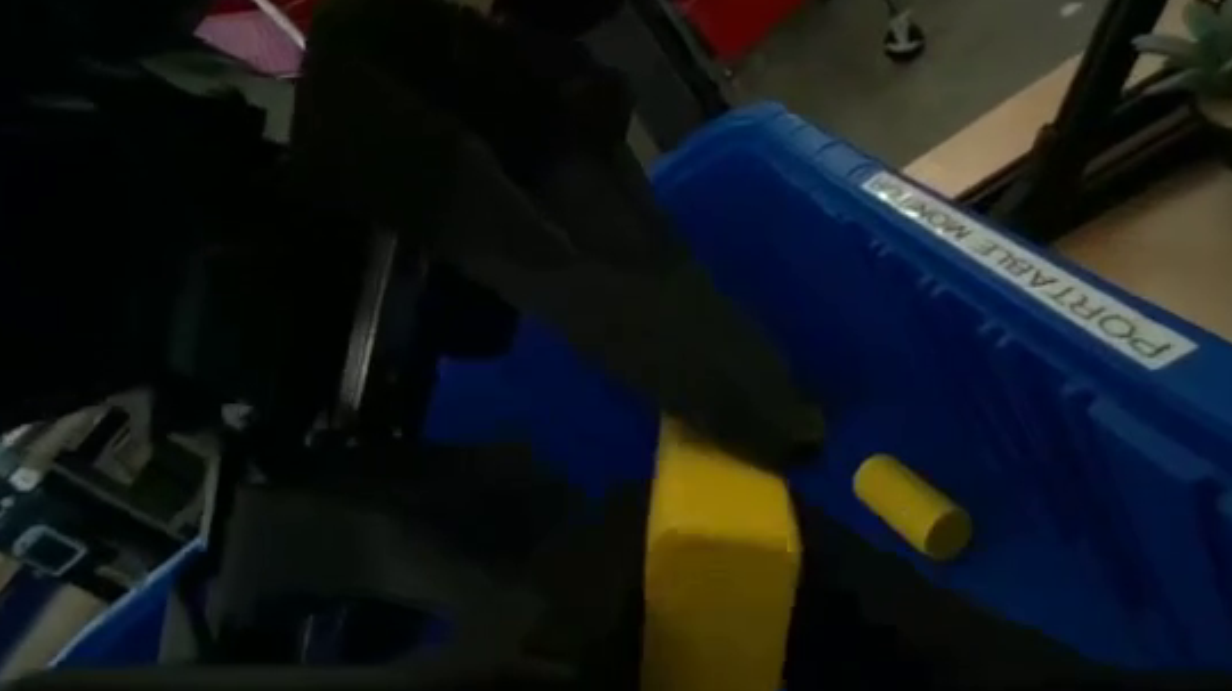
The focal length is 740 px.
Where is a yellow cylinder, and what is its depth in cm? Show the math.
Position in the image: (897, 493)
Opposite edges: (860, 466), (963, 549)
Size in the image = √((963 − 860)² + (549 − 466)²) = 132 px
True size ≈ 6.5 cm
Depth = focal length × true size ÷ size in the image = 740 × 6.5 ÷ 132 = 36.4 cm
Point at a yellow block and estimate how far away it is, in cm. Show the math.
Position in the image: (724, 553)
Opposite edges: (647, 590), (790, 607)
Size in the image = √((790 − 647)² + (607 − 590)²) = 144 px
True size ≈ 1.5 cm
Depth = focal length × true size ÷ size in the image = 740 × 1.5 ÷ 144 = 7.7 cm
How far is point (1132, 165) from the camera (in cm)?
44.8
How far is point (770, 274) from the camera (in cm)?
41.3
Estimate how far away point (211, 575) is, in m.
0.14
